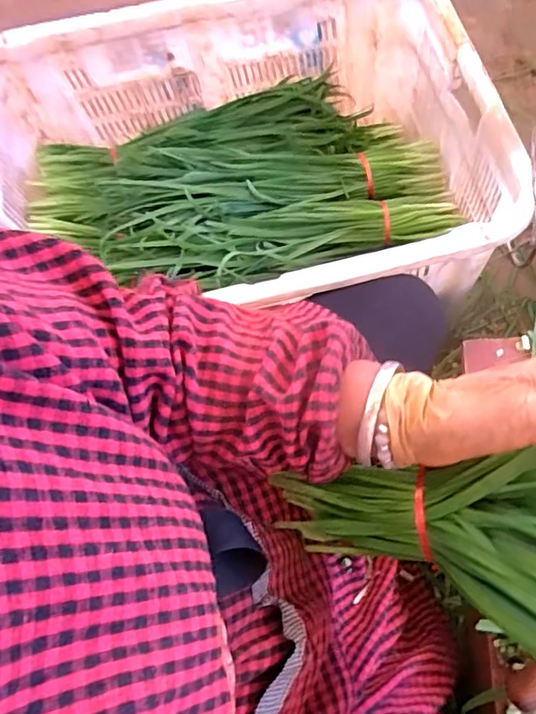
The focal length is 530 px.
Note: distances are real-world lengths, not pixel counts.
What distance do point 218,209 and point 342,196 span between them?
0.624 feet

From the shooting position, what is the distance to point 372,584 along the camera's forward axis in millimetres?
525

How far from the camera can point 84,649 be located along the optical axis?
22.2 cm

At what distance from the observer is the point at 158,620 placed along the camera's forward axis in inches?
9.55

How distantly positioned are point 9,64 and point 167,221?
312 mm

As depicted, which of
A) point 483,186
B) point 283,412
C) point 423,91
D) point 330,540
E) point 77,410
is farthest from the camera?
point 423,91

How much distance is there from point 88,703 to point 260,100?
89.1 cm

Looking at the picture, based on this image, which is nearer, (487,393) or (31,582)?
(31,582)

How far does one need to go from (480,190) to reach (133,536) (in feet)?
2.160

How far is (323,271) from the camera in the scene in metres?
0.589

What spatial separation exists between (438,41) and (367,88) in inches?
6.74

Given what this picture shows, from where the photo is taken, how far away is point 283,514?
42.8 centimetres

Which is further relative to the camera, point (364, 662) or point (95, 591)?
point (364, 662)

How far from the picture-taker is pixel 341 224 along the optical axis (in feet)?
2.531

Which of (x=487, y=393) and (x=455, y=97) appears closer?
(x=487, y=393)

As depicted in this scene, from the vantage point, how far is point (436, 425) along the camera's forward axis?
275mm

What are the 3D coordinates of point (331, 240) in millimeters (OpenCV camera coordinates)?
(107, -170, 768)

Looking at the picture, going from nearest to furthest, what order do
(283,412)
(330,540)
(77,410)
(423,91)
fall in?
(77,410) < (283,412) < (330,540) < (423,91)

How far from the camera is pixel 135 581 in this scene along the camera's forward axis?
0.240 meters

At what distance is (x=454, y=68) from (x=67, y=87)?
56.6 cm

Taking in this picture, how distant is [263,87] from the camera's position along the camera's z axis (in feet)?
2.965

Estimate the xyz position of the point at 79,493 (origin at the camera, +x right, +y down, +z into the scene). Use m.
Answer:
(-0.072, 0.057, 0.236)

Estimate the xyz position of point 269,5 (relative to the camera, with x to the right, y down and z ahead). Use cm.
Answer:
(1.9, -50.2, 78.5)
